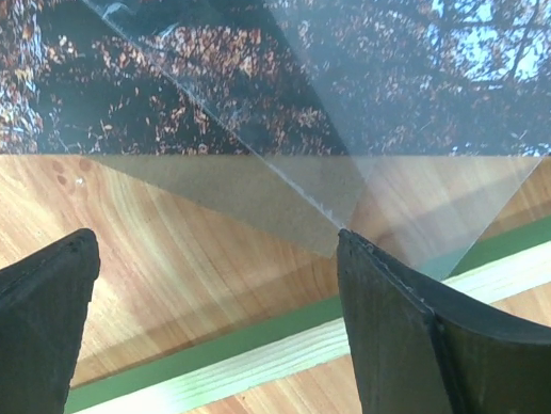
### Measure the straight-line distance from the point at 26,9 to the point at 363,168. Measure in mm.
129 millimetres

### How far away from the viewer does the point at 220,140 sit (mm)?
158 millimetres

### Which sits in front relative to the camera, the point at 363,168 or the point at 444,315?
The point at 444,315

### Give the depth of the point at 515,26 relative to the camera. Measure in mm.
175 millimetres

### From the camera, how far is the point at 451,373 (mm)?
74 millimetres

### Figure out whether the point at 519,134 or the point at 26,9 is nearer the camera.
The point at 26,9

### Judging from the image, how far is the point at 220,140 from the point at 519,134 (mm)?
114 millimetres

